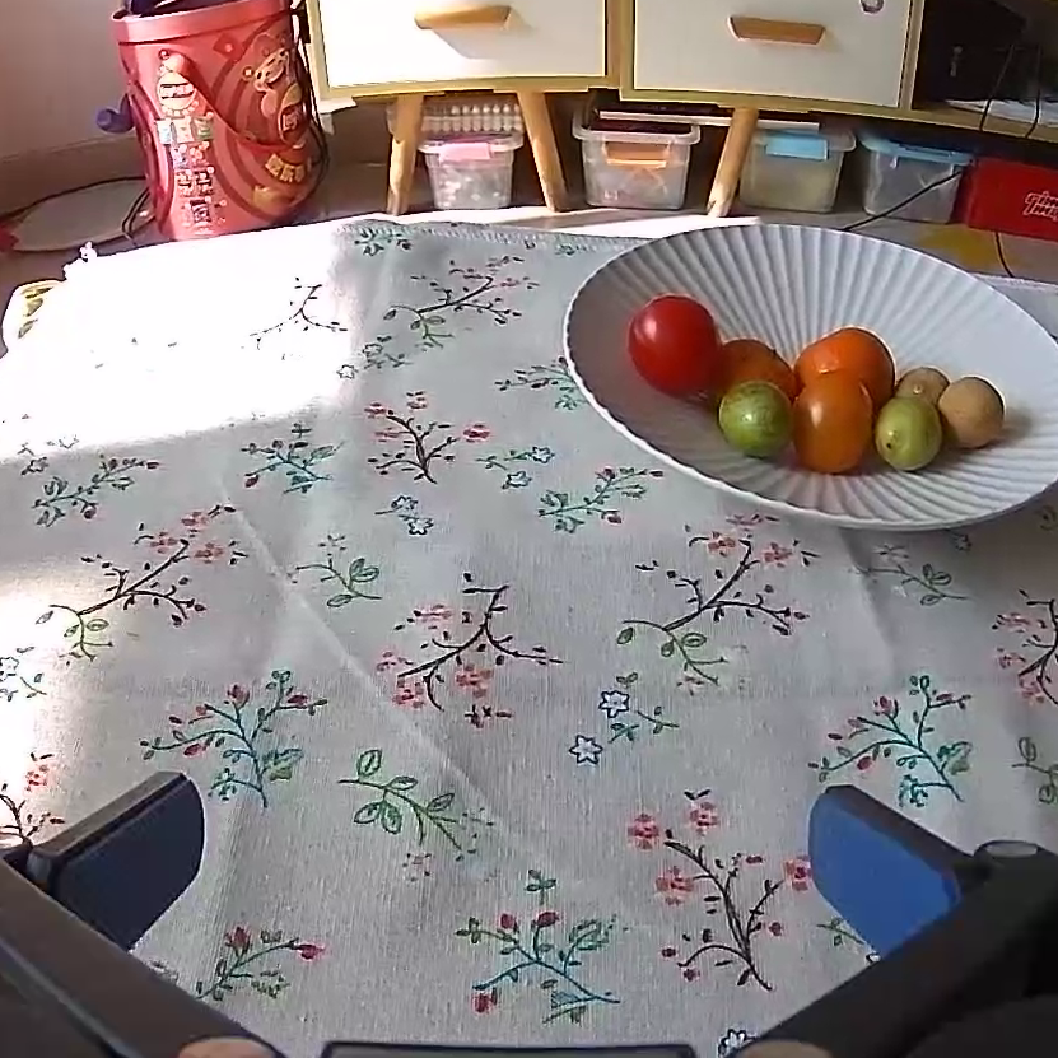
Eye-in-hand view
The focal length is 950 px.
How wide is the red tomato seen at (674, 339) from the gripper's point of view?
0.034 metres
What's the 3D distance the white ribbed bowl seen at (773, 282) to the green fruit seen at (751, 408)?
0.122 metres
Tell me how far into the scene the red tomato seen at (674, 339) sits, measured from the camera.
0.335 metres
